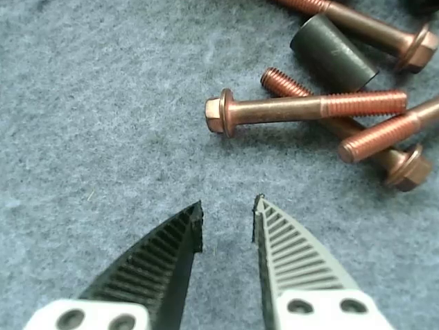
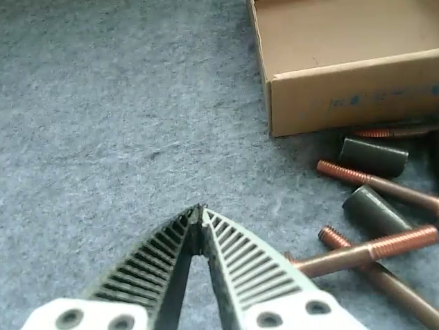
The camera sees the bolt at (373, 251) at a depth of 14 cm.
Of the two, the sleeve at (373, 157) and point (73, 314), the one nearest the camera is point (73, 314).
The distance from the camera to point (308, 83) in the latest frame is 16 cm.
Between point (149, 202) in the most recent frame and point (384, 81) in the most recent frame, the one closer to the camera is point (384, 81) in the most recent frame.
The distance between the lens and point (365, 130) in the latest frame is 19 cm.
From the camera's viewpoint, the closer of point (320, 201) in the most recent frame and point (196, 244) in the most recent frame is point (196, 244) in the most recent frame.
